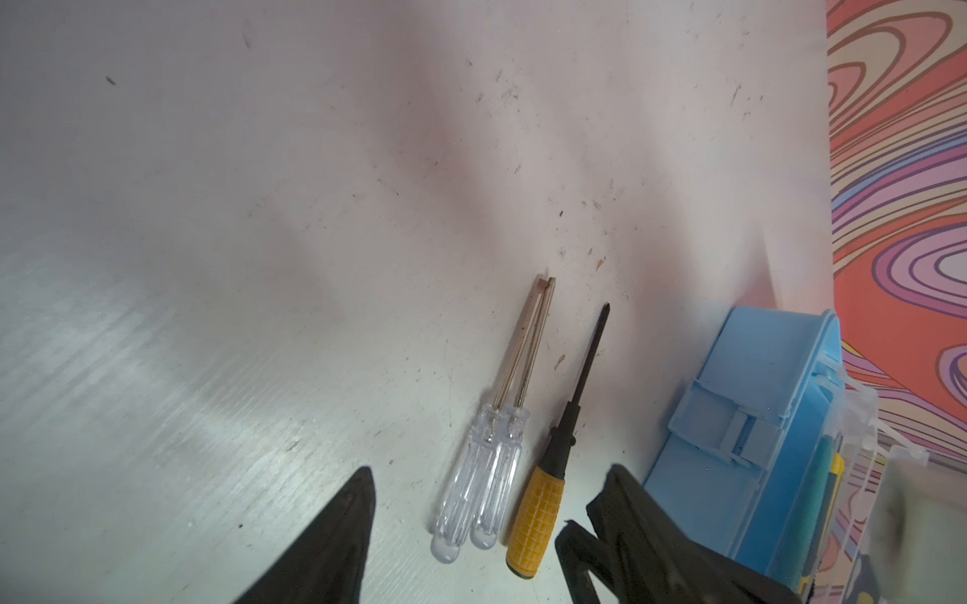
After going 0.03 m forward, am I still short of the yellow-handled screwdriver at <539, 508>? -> yes
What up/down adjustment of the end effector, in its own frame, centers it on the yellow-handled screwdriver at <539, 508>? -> down 0.107 m
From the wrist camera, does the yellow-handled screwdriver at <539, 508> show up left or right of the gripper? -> right
